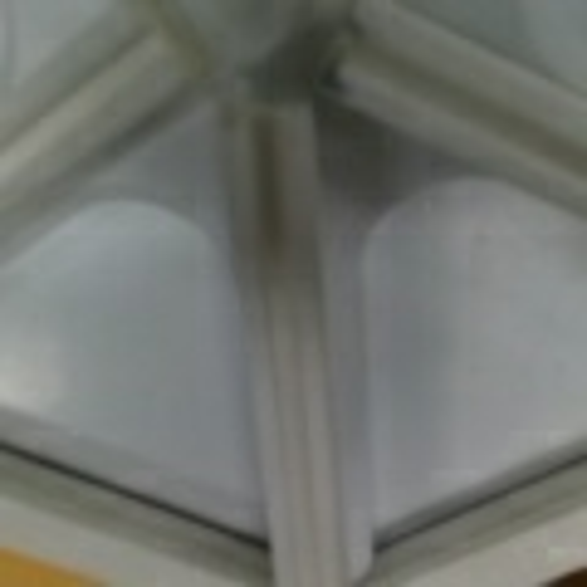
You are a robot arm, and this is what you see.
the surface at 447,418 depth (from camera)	0.102 m
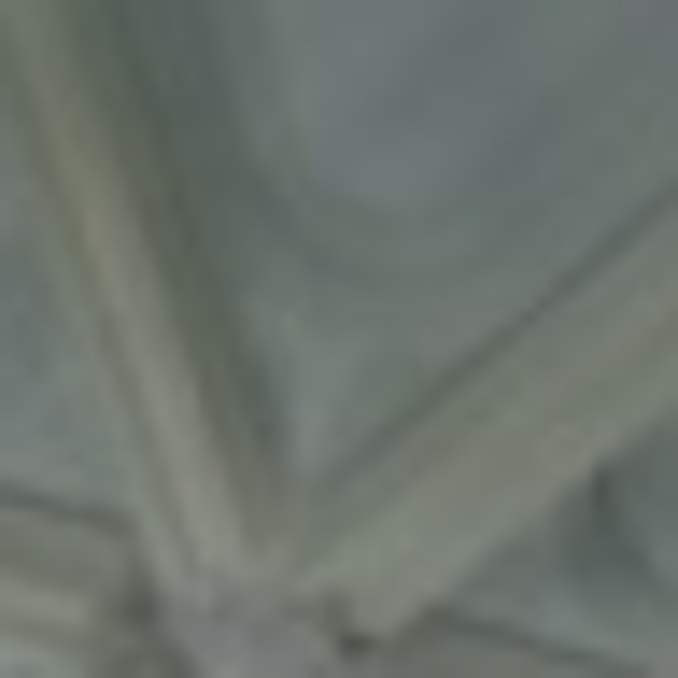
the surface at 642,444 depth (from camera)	0.166 m
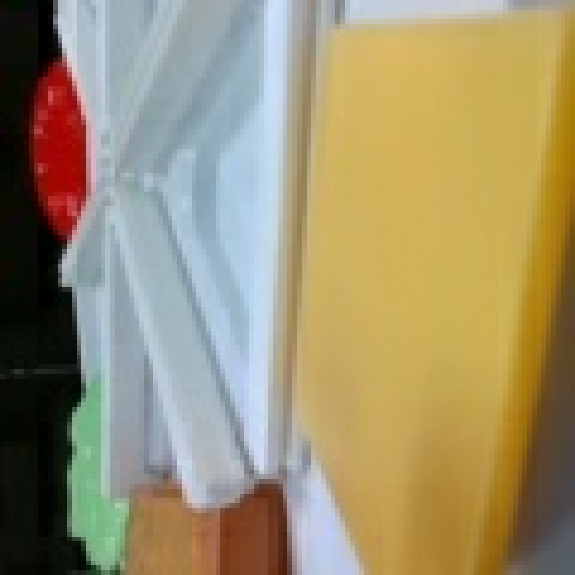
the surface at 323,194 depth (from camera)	0.107 m
